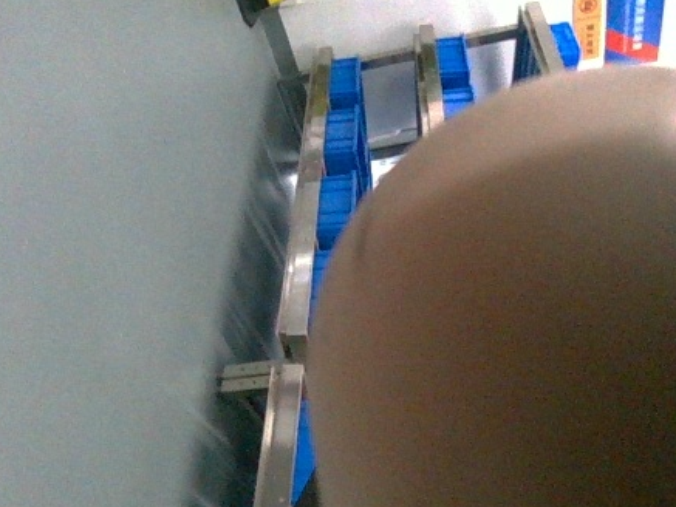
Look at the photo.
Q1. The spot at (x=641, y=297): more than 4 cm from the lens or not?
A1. Yes.

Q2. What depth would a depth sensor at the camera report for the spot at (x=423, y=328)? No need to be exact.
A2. 7 cm.

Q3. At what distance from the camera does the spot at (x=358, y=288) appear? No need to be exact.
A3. 8 cm.

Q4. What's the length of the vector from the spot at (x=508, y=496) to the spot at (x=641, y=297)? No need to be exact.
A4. 3 cm.

